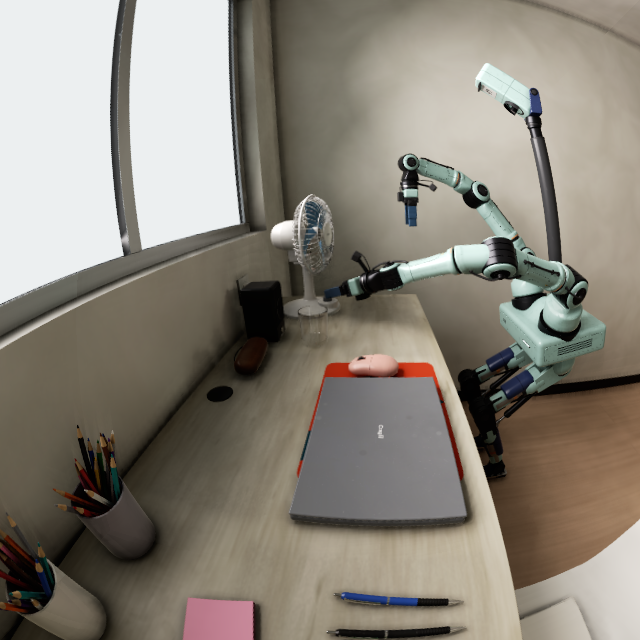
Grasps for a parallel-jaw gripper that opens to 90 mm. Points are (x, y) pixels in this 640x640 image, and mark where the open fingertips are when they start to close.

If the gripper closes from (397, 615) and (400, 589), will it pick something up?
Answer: Yes

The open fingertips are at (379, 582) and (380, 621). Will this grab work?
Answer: Yes

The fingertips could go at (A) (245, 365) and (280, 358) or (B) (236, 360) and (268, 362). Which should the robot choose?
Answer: B

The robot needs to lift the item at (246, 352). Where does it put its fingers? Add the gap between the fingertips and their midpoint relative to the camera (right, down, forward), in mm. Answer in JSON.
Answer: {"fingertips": [[232, 369], [268, 361]], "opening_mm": 90, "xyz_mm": [-168, 110, 731]}

